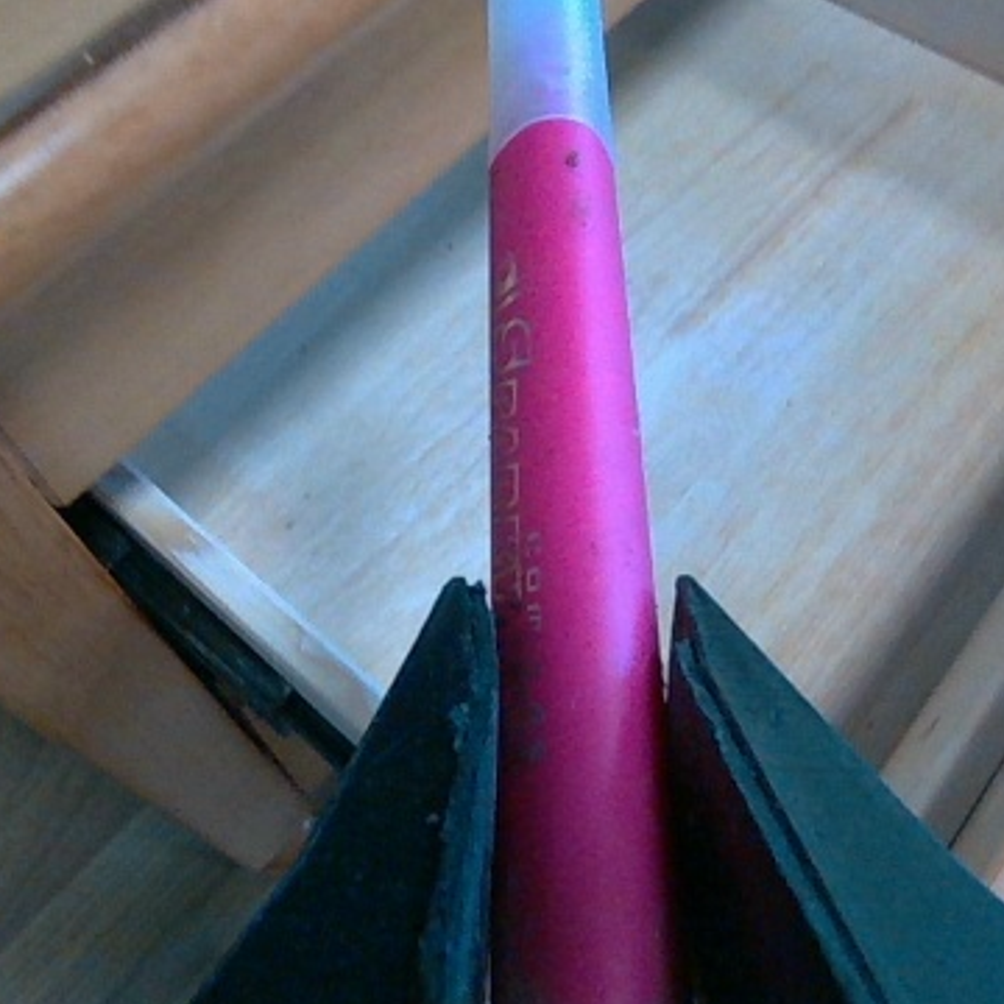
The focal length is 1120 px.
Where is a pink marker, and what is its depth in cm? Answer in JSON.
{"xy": [584, 974], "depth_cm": 7.7}
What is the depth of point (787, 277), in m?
0.38
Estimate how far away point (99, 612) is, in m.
0.25
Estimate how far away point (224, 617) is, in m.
0.26
